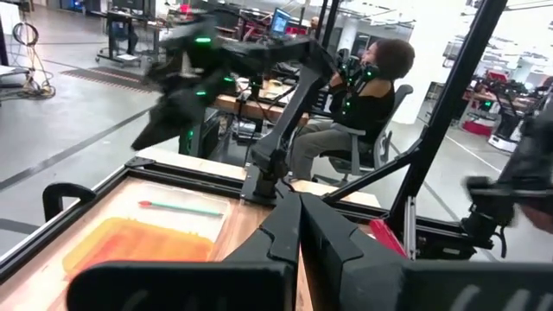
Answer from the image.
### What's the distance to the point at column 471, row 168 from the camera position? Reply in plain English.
Depth: 4.24 m.

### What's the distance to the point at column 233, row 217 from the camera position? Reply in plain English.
Depth: 0.69 m.

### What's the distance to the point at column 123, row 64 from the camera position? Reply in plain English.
Depth: 5.59 m.

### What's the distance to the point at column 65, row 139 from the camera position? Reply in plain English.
Depth: 2.70 m.

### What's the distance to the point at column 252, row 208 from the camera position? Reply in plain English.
Depth: 0.74 m.

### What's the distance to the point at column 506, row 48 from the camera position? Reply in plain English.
Depth: 4.66 m.

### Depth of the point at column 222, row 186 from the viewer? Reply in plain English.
I'd say 0.78 m.

